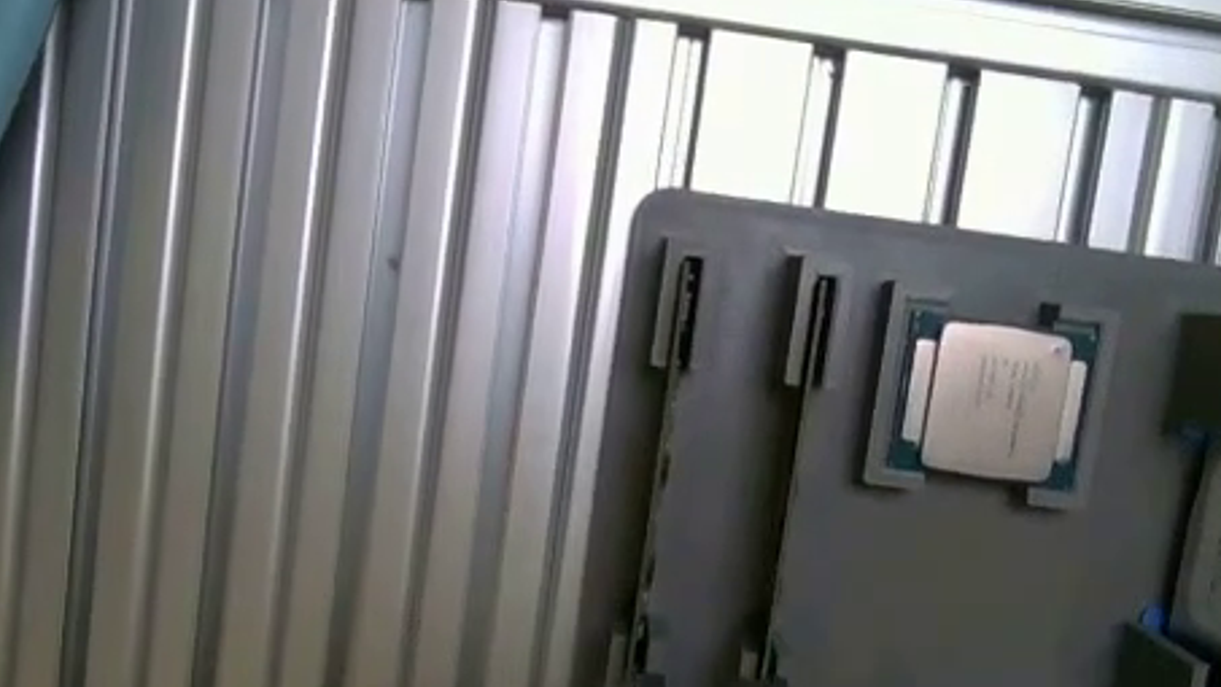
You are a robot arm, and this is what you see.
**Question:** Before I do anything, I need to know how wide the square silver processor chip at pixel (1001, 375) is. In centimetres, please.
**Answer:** Around 3.9 cm, I'd say.

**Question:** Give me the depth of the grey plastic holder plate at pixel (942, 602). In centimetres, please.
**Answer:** That's 31.2 cm.

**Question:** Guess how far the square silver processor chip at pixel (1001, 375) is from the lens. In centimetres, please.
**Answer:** Around 29.3 cm.

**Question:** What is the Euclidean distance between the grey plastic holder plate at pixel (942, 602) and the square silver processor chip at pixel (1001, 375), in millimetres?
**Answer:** About 70 mm apart.

